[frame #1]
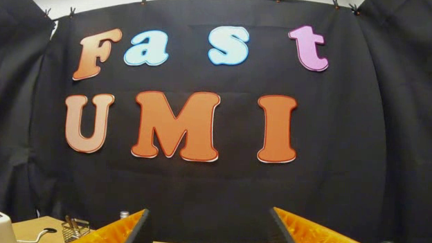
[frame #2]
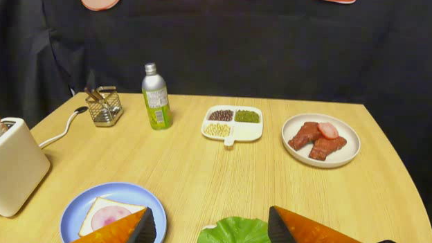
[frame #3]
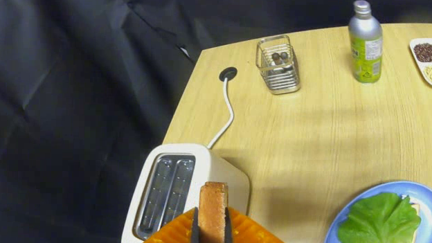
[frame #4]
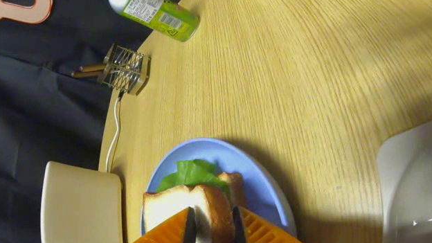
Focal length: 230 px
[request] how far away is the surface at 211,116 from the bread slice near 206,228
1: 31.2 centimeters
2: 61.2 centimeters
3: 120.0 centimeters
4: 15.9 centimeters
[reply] 4
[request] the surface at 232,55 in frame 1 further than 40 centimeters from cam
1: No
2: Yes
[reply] 2
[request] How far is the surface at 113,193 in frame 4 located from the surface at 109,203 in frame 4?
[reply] 2.5 centimeters.
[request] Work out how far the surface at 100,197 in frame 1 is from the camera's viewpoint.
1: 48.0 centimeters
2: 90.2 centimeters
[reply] 2
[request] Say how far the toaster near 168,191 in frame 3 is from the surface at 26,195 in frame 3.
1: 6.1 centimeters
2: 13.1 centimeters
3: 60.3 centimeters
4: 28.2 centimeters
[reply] 3
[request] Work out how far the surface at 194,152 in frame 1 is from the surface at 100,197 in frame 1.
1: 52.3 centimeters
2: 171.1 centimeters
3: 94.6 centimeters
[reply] 1
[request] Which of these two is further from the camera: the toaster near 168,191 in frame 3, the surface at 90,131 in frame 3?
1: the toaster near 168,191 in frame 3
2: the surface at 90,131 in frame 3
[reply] 2
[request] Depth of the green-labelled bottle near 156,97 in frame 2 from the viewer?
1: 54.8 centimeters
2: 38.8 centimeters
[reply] 1
